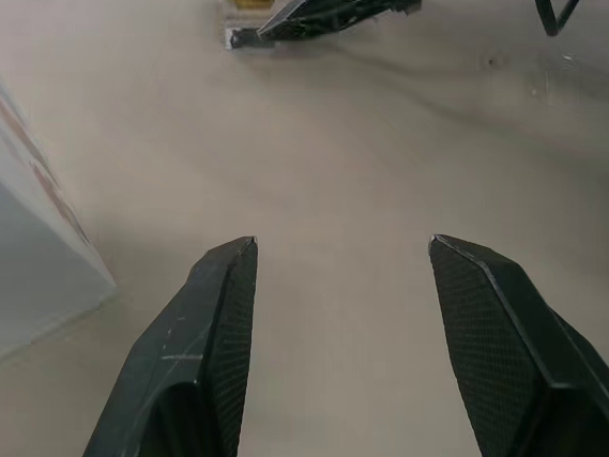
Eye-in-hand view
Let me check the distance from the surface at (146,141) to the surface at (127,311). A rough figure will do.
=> 8 cm
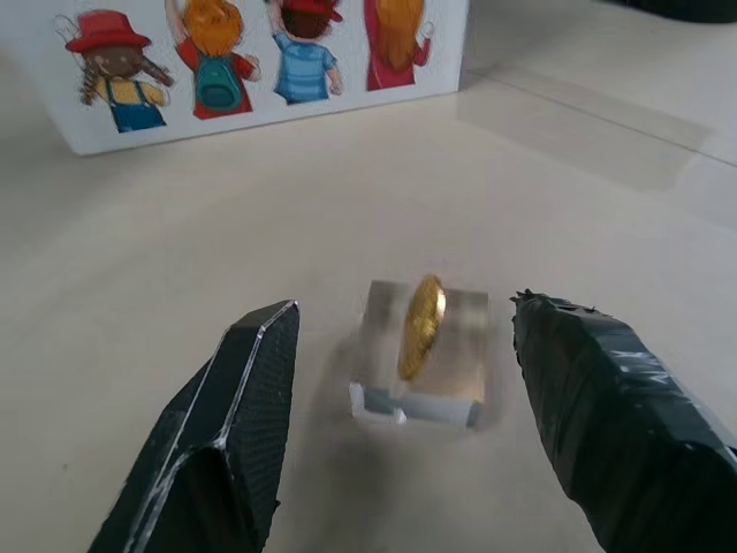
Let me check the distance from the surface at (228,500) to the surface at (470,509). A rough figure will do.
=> 5 cm
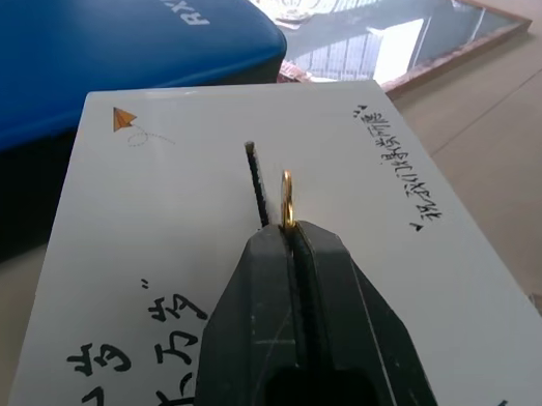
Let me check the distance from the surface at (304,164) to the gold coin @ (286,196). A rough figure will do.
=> 2 cm
